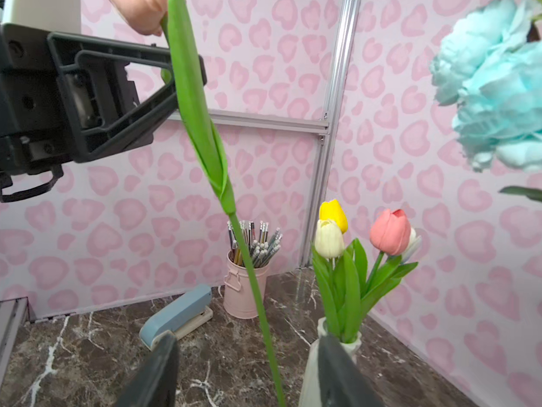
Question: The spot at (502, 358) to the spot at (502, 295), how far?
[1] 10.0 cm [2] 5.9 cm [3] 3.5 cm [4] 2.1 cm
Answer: [1] 10.0 cm

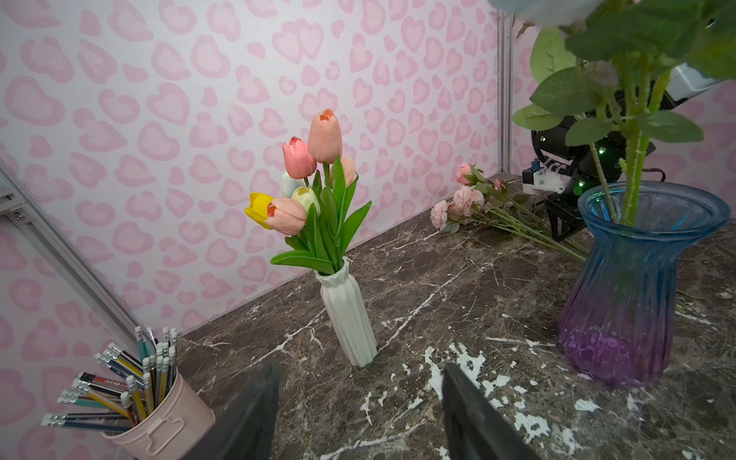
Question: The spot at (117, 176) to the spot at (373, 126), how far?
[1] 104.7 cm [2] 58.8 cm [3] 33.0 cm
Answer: [2] 58.8 cm

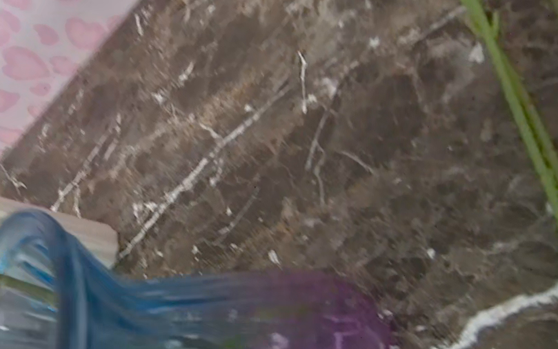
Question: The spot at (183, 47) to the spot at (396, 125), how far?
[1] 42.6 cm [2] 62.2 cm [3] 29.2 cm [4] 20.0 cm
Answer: [3] 29.2 cm

